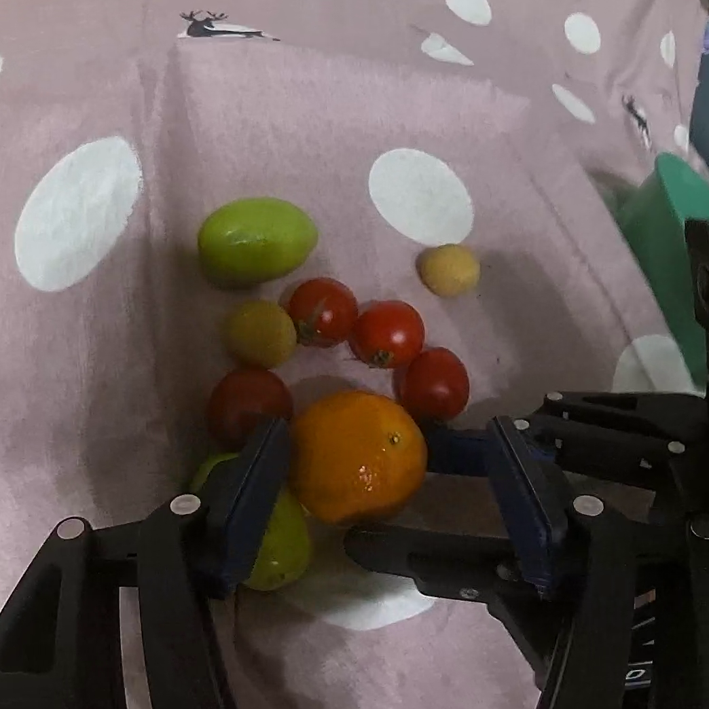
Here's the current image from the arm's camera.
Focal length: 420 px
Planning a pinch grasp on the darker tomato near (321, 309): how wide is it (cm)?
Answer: 2.6
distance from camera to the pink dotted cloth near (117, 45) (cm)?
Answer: 19.4
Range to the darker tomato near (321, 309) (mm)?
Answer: 154
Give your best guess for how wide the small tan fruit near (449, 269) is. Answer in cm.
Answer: 2.9
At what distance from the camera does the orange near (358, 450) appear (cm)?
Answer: 11.5
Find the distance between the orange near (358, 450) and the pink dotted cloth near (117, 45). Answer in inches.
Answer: 11.5
